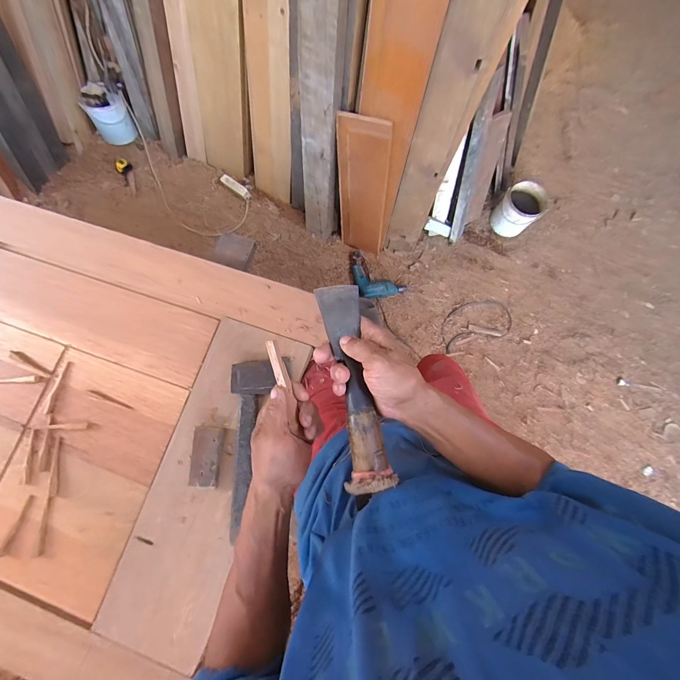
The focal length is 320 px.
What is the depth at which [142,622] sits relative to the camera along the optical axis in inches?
21.80

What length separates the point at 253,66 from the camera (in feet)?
3.771

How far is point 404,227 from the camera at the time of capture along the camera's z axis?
53.68 inches

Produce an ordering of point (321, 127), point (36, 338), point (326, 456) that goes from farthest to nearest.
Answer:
1. point (321, 127)
2. point (36, 338)
3. point (326, 456)

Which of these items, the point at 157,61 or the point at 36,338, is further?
the point at 157,61

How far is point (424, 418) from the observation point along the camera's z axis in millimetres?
354

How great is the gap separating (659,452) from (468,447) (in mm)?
1670

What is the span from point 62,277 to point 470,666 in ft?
3.095

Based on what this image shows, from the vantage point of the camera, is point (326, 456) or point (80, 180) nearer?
point (326, 456)

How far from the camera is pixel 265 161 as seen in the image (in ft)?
4.740

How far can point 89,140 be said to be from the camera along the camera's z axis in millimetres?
1572

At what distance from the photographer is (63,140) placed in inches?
58.99

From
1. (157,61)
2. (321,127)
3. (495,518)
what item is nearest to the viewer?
(495,518)

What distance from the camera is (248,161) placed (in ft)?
4.880

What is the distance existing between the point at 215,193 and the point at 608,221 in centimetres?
194.9

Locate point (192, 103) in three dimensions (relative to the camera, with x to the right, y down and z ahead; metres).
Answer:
(-0.642, -1.024, 1.369)

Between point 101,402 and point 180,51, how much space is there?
4.511 ft

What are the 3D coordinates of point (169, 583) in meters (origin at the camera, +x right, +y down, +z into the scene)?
(-0.304, 0.434, 0.563)

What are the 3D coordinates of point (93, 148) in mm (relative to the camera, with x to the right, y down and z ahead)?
(-1235, -958, 1579)

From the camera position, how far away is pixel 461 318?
144.5 centimetres

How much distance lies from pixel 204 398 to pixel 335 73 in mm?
903

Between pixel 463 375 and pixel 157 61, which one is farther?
pixel 157 61

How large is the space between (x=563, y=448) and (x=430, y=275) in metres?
0.929
